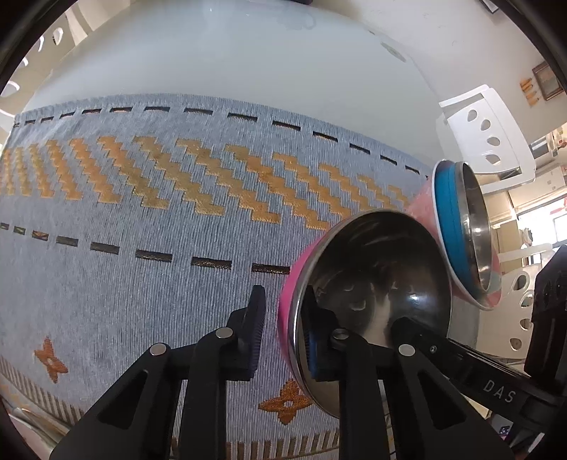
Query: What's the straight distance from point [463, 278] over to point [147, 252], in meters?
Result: 0.211
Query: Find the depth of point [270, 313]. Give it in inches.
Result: 5.3
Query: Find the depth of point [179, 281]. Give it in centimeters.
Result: 12.3
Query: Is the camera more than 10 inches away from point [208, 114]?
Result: no
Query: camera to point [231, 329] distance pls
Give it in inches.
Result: 3.1
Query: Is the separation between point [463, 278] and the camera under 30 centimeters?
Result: yes
